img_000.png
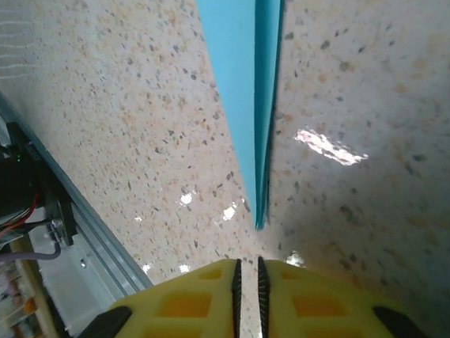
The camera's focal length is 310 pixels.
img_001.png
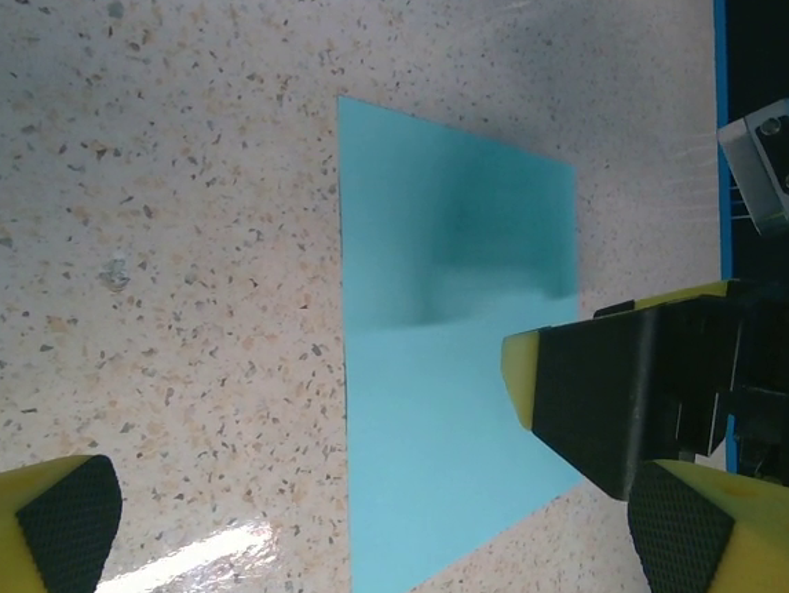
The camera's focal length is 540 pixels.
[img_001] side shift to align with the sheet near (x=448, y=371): 1.3 in to the right.
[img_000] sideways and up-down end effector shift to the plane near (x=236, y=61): 0.2 in to the left, then 2.3 in up.
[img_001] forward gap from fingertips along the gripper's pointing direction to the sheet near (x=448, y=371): 5.2 in.
